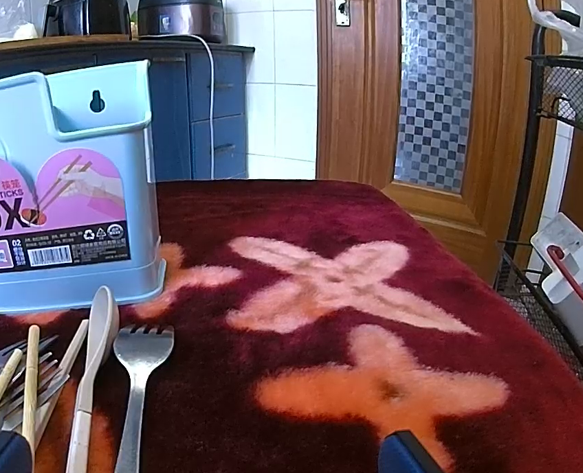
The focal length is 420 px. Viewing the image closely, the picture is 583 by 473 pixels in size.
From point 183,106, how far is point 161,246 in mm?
1049

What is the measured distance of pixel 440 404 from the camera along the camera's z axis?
0.518 ft

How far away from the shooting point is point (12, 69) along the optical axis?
2.197ft

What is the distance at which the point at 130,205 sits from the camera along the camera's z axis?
0.220 m

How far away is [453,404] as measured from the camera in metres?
0.158

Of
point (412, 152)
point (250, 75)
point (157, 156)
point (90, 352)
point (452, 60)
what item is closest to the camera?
point (90, 352)

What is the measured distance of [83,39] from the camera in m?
0.819

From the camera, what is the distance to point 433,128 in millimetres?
1399

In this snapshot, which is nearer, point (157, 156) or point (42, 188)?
point (42, 188)

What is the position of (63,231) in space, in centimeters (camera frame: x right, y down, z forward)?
(-12.5, -0.7, 21.1)

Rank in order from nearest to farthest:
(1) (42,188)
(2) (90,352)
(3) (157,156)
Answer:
(2) (90,352)
(1) (42,188)
(3) (157,156)

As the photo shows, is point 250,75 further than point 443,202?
Yes

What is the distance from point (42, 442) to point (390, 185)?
1487 mm

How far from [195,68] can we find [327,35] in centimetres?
48.6

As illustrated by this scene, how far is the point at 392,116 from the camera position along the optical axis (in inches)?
55.84

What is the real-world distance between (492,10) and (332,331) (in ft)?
4.763

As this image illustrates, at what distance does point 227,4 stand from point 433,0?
787 millimetres

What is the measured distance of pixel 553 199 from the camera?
127.2cm

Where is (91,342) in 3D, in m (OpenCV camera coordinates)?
(-0.088, 0.046, 0.167)

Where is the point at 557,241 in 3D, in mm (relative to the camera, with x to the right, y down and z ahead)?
(276, -8, 373)

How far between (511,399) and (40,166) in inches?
10.22

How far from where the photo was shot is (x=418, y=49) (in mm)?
1315

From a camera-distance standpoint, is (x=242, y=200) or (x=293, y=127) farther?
(x=293, y=127)
